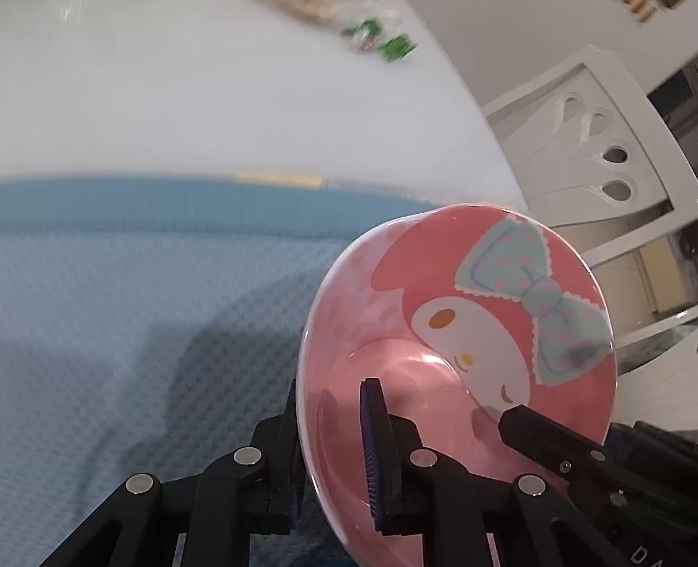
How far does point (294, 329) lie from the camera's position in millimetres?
170

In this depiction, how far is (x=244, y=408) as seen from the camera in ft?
0.482

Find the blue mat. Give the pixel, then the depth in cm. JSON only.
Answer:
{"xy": [51, 317], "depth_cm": 12.1}

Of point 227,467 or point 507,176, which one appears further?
point 507,176

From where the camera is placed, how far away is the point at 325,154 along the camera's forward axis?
0.235 metres

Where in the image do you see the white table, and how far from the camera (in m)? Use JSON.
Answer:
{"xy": [108, 87], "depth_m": 0.186}

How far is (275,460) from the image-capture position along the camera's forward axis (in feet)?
0.251

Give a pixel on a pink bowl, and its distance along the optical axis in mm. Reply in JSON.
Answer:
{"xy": [460, 329], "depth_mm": 168}

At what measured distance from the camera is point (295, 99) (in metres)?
0.248

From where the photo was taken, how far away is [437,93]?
0.344 metres

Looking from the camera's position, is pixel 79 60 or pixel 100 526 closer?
pixel 100 526

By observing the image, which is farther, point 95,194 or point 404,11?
point 404,11

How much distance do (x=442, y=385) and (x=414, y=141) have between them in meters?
0.208

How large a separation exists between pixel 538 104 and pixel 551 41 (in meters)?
0.406

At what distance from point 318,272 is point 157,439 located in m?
0.115

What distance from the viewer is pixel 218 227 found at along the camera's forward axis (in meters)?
0.172

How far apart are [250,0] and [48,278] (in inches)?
14.33

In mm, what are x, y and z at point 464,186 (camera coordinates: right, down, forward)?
(101, -84, 288)

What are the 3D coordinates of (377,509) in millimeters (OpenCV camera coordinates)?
(7, 51, 68)

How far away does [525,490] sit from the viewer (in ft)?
0.201
